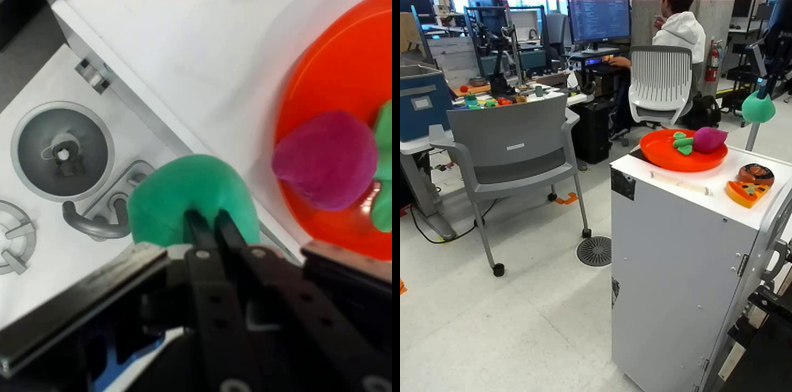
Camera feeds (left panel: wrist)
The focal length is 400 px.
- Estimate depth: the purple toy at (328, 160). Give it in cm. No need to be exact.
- 25 cm
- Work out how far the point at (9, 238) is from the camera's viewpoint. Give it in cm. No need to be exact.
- 61 cm
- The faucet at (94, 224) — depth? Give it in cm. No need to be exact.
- 50 cm
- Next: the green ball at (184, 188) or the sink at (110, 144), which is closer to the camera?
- the green ball
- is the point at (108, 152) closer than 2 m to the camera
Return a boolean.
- true
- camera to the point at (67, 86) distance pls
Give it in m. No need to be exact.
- 0.59 m
